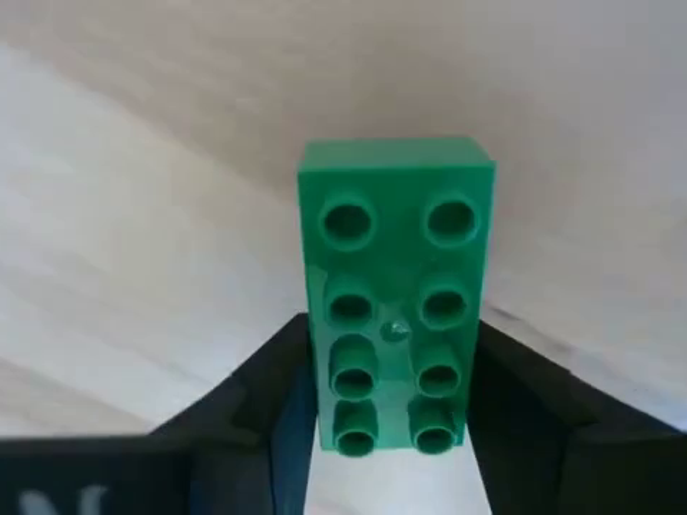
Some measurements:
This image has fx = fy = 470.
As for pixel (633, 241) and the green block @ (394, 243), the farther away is pixel (633, 241).
